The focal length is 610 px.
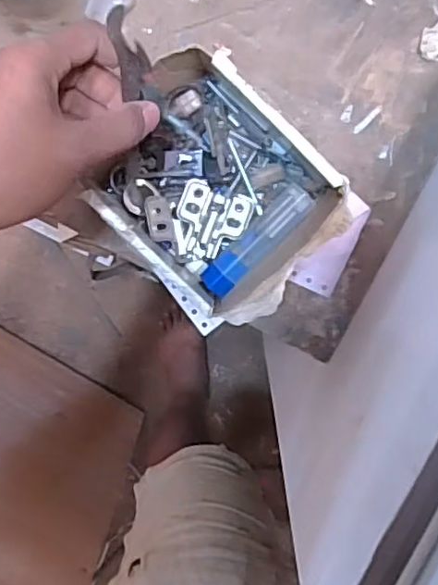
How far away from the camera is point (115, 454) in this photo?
102.3cm

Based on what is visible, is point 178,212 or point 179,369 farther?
point 179,369

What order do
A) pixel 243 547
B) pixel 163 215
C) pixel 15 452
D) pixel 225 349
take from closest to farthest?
pixel 163 215 → pixel 243 547 → pixel 15 452 → pixel 225 349

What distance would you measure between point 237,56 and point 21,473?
24.35 inches

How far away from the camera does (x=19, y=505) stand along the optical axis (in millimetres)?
735

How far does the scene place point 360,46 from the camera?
45.1 centimetres

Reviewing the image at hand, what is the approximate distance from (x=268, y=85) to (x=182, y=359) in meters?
0.929

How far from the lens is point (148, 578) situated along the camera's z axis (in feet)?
1.628

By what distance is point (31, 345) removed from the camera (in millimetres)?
1321

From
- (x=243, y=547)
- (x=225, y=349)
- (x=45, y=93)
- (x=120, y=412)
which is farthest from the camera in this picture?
(x=225, y=349)

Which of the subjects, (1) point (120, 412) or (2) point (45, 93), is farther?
(1) point (120, 412)

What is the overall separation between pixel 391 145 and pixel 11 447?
2.184 ft

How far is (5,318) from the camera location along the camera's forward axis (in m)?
1.305

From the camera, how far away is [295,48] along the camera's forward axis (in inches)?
17.69

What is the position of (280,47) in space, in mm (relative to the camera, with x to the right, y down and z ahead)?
(47, -185, 448)

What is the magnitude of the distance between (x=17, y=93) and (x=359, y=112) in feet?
0.915

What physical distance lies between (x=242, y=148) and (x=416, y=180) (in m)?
0.133

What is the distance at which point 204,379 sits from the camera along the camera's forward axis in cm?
133.3

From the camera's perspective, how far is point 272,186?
0.442 metres

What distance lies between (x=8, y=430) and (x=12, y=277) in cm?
48.9

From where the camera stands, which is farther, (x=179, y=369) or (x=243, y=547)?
(x=179, y=369)

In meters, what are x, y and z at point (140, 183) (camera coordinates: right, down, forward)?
(-0.058, -0.080, 0.439)

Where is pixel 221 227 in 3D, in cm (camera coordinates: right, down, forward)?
(0.1, -4.8, 43.9)
